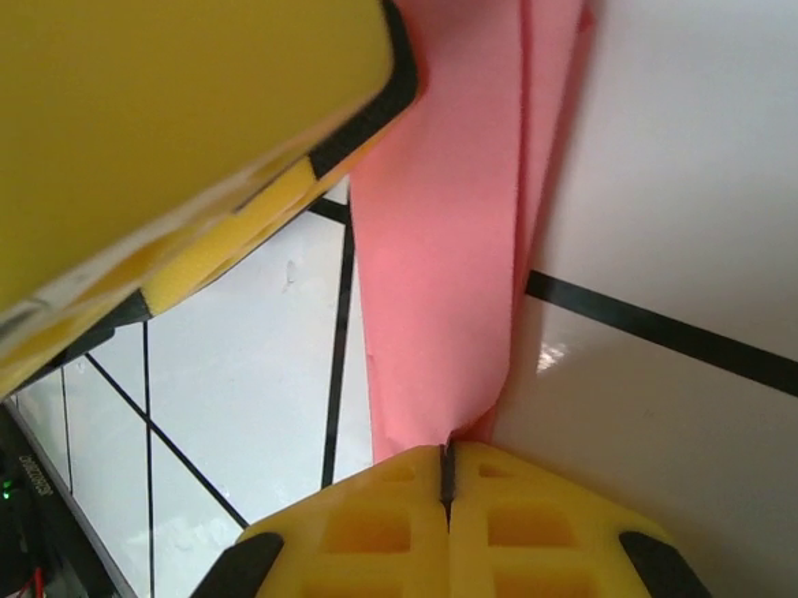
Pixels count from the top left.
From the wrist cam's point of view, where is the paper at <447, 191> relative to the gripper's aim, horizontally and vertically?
left: 0.0cm; up: 4.6cm
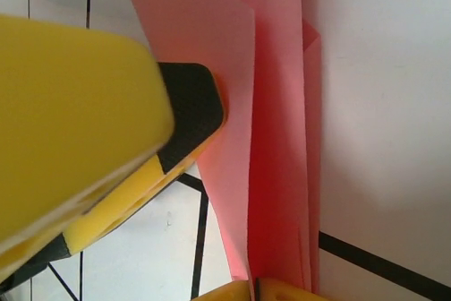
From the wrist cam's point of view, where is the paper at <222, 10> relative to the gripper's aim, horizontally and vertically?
left: 0.9cm; up: 6.8cm
